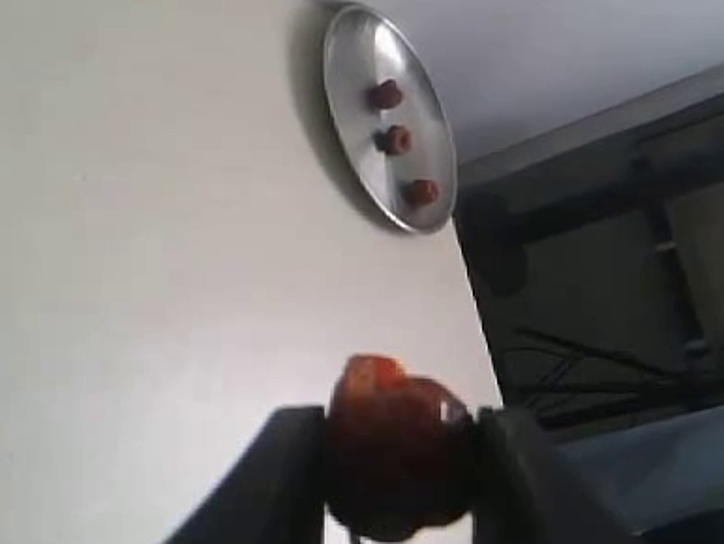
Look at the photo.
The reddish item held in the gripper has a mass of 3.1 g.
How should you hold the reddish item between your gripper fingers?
Gently, without squeezing hard.
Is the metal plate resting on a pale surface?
Yes, the metal plate is on a pale surface.
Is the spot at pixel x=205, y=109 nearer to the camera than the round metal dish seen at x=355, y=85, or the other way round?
the spot at pixel x=205, y=109
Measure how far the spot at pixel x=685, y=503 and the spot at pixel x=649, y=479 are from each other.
~0.10 meters
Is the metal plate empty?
No, there are small reddish items on it.
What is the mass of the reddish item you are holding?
The reddish item in your gripper has a mass of 3.1 g.
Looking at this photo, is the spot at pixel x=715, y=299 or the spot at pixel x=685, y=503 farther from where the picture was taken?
the spot at pixel x=715, y=299
